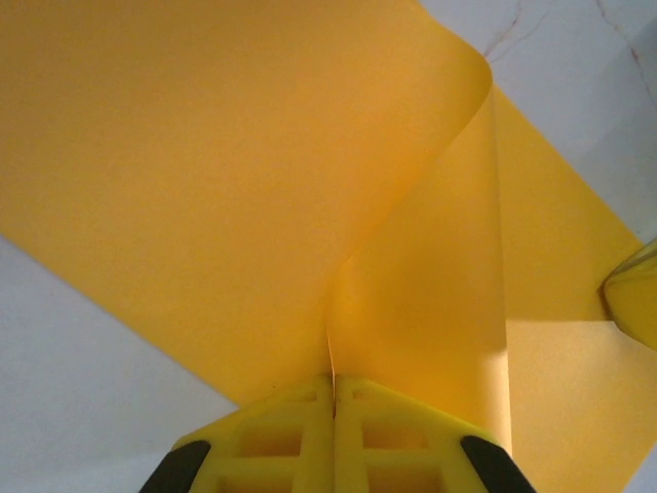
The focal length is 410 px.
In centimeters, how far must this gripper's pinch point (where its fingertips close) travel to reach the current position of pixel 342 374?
0.7

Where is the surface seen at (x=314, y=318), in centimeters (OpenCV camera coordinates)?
(-0.3, 1.7, 9.4)

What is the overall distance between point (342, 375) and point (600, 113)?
9.5cm

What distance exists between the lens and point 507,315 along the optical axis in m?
0.10

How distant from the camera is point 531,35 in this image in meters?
0.10

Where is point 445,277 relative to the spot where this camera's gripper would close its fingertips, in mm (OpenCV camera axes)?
(25, -27, 0)

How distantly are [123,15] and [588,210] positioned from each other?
4.75 inches

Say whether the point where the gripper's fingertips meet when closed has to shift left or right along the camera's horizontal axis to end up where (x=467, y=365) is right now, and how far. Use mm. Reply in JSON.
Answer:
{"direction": "right", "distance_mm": 31}

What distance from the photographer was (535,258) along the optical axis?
104 mm

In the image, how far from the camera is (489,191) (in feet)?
0.32

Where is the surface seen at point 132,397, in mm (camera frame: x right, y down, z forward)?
(-43, 33, 88)

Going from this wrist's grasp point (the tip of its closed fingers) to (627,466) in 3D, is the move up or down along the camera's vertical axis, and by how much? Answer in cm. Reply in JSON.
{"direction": "down", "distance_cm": 2.7}

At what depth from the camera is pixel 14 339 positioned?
83 mm

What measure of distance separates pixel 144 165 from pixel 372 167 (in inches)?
1.99

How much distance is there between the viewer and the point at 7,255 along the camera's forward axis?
0.08 metres

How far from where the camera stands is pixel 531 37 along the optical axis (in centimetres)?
10.1

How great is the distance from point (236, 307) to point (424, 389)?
47 mm

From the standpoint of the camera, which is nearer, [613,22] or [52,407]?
[52,407]

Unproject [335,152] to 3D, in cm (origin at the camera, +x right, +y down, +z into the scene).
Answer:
(0.1, -2.2, 9.3)

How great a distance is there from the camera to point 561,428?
107mm

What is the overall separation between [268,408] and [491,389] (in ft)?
0.18

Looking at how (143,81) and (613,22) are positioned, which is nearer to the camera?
(143,81)

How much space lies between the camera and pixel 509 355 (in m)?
0.10

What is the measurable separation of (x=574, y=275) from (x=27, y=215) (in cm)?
13.0
